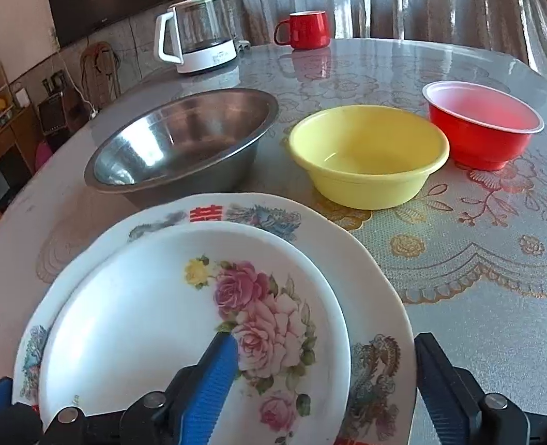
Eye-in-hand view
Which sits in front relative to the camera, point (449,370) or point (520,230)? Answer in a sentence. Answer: Of point (520,230) and point (449,370), the one nearer the lens is point (449,370).
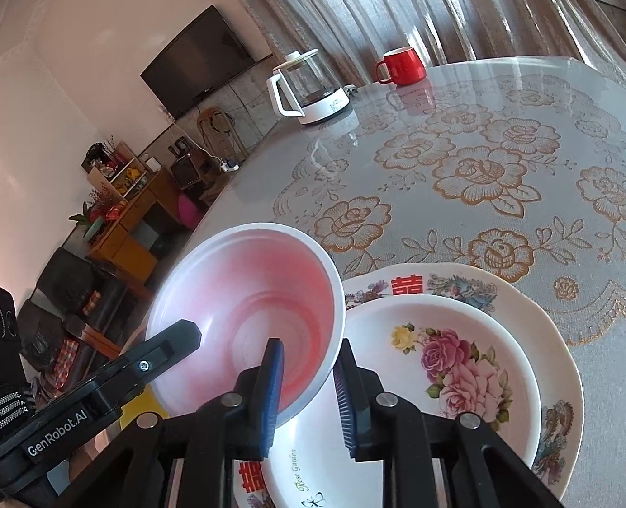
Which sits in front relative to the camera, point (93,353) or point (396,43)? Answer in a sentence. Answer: Of point (396,43) and point (93,353), the one nearer the lens is point (396,43).
